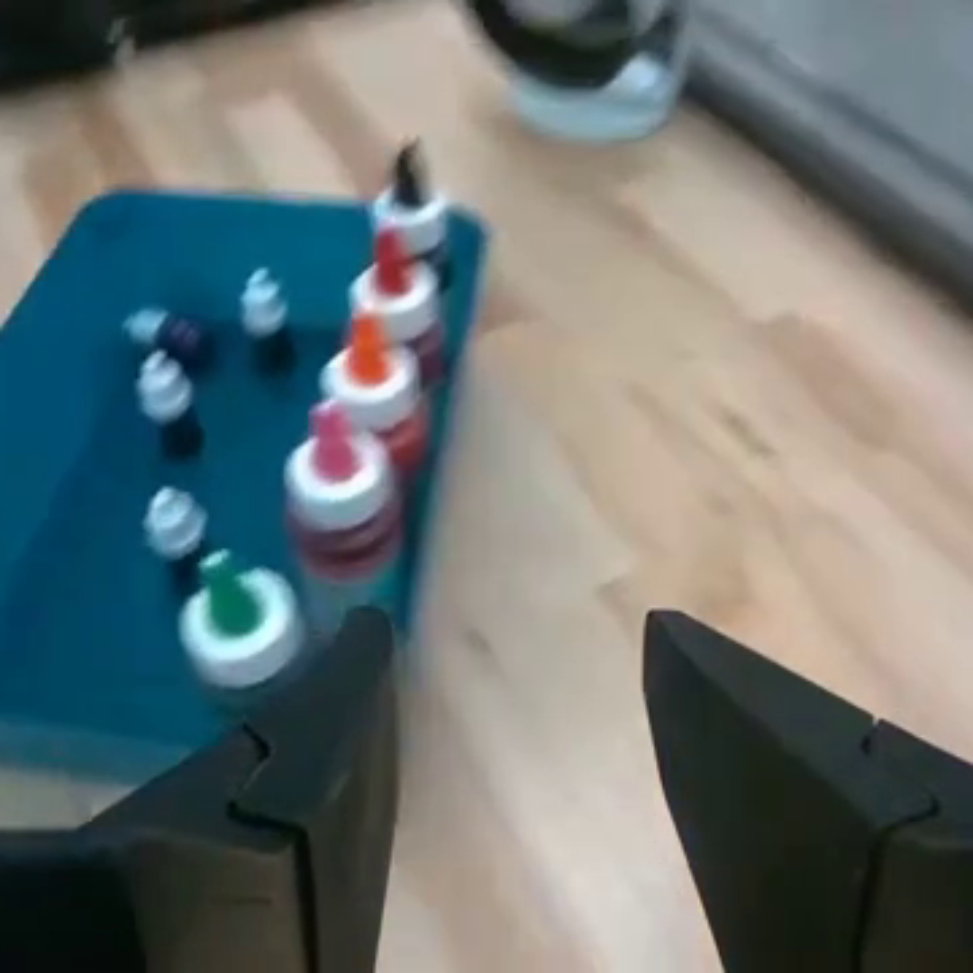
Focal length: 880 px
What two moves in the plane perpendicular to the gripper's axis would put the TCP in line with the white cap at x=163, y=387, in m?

0.126 left, 0.031 down

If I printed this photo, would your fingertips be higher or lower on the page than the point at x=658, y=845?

higher

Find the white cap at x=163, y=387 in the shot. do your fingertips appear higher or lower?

lower

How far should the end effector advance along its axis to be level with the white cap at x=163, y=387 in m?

0.257

